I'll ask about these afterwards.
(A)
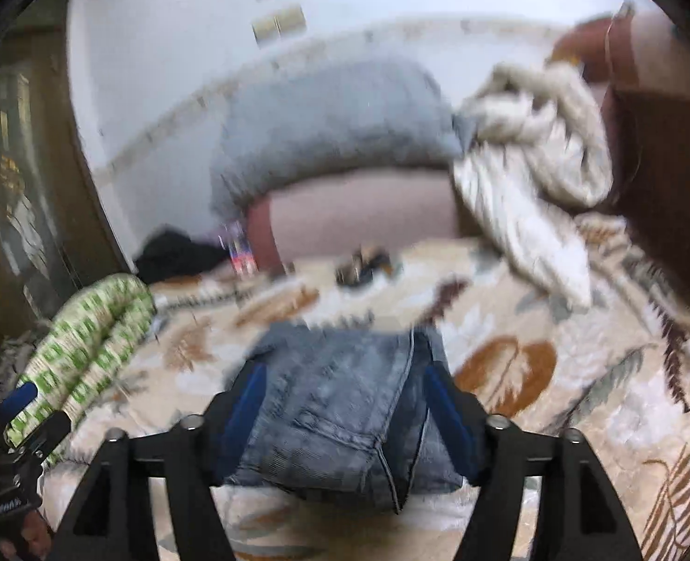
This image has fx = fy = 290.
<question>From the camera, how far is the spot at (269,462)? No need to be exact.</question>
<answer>17 cm</answer>
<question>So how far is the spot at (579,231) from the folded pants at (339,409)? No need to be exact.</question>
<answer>50 cm</answer>
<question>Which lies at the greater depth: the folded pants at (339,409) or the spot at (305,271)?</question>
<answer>the spot at (305,271)</answer>
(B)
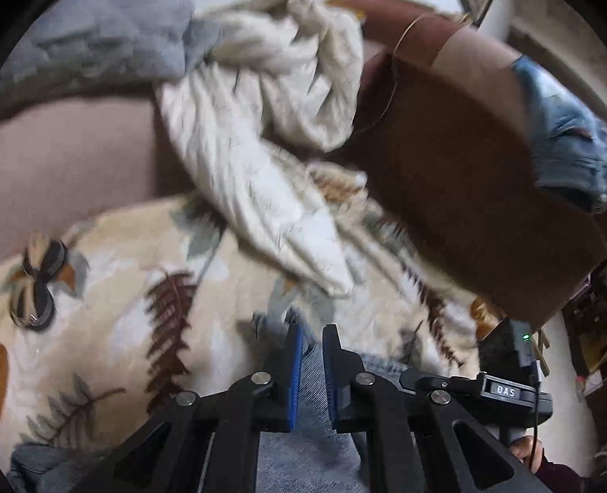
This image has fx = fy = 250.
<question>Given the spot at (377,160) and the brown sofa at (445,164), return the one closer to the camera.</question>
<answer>the brown sofa at (445,164)</answer>
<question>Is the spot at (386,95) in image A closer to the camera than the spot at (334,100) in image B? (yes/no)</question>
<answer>no</answer>
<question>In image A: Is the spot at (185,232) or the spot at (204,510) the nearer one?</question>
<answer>the spot at (204,510)</answer>
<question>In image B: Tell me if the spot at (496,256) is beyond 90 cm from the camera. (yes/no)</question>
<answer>no</answer>
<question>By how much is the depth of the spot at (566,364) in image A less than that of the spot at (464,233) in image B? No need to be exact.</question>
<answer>22 cm</answer>
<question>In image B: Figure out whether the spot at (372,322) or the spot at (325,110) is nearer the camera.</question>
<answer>the spot at (372,322)</answer>
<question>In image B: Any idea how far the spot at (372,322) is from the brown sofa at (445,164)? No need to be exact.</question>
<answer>38 cm</answer>
